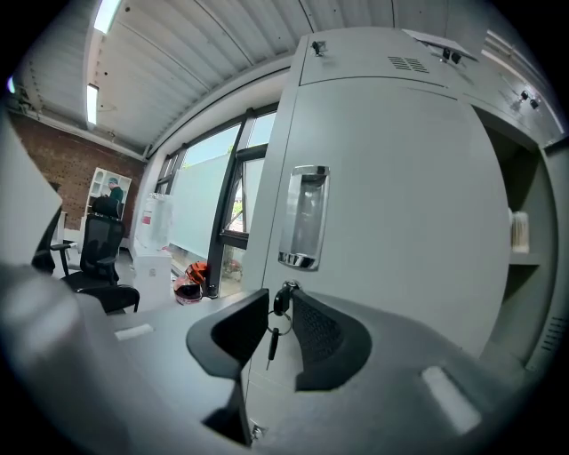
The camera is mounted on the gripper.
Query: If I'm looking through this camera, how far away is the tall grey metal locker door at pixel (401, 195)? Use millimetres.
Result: 94 millimetres
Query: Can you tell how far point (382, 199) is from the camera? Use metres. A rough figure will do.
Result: 0.10 metres
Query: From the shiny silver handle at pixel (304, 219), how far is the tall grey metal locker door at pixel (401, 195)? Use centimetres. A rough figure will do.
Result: 9 centimetres
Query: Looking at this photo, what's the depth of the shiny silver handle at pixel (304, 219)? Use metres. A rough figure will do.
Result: 0.13 metres
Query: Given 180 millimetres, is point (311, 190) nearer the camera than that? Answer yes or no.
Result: Yes
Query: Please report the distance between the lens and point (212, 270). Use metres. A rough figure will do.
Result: 1.08 metres
